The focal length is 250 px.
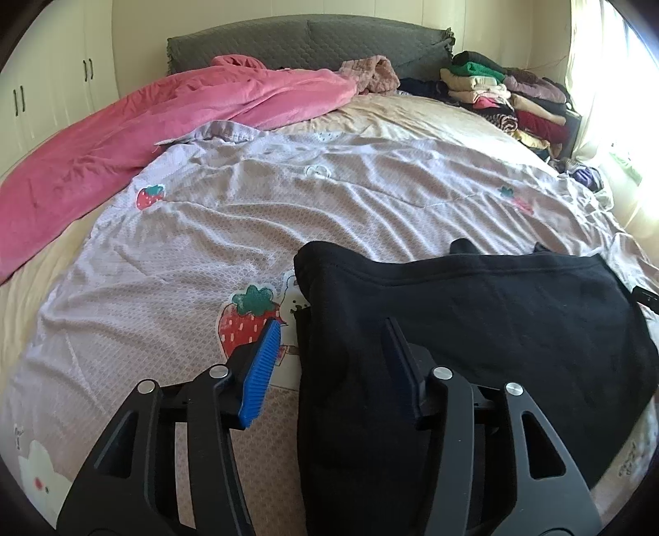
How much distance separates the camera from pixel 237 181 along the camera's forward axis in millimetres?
302

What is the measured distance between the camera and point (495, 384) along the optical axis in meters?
0.111

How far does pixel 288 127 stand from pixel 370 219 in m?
0.483

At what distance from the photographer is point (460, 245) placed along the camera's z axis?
0.659 ft

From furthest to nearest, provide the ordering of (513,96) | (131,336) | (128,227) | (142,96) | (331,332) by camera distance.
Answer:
(513,96) > (142,96) > (128,227) > (131,336) > (331,332)

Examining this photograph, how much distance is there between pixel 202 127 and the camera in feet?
1.428

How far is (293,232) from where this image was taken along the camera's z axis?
0.222 meters

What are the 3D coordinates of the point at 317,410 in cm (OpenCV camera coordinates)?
(-0.5, 7.0, 10.5)

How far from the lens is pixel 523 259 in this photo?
19.2cm

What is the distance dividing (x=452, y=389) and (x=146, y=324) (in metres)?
0.201

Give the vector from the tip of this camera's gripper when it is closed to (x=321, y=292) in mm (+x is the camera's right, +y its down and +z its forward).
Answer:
(-4, -18, 9)

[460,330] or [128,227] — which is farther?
[128,227]

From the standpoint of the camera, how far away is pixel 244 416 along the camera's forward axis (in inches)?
2.37

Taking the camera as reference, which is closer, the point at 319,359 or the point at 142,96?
the point at 319,359

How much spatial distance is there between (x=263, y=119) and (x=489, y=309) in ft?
2.075

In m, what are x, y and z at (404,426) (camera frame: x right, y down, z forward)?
(0.035, 0.076, 0.096)

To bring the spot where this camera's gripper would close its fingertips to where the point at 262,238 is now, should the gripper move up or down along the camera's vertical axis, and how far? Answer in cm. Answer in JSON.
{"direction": "up", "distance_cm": 5.6}

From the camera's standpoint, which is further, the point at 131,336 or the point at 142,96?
the point at 142,96

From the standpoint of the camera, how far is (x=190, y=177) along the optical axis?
1.167ft

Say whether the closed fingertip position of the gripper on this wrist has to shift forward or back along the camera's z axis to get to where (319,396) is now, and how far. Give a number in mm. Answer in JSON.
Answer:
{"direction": "back", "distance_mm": 20}

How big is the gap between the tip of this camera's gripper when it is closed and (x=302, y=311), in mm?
41

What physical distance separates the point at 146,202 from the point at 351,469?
41.2 centimetres

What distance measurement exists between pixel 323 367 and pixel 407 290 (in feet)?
0.270

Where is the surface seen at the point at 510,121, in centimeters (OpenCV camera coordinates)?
(109.2, -84.9, 105.1)

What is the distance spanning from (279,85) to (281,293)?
69.8cm

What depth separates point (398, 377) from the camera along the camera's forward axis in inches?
3.16

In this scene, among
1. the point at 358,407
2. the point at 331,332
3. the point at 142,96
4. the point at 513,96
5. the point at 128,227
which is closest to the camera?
the point at 358,407
